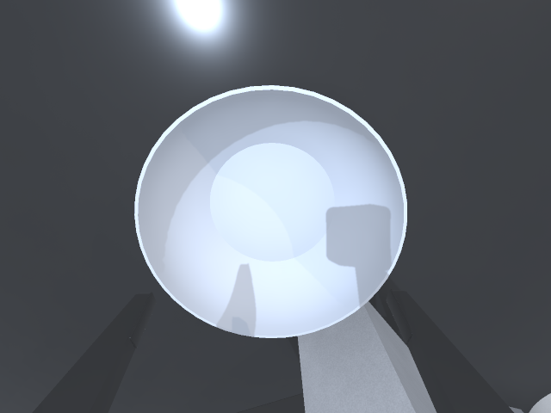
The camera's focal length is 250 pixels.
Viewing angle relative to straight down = 19°
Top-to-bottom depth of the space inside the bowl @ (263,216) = 4.9 cm
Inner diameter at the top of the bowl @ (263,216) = 15.4 cm
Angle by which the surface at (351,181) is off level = 45°
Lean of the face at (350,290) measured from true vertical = 15°
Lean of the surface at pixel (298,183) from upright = 90°
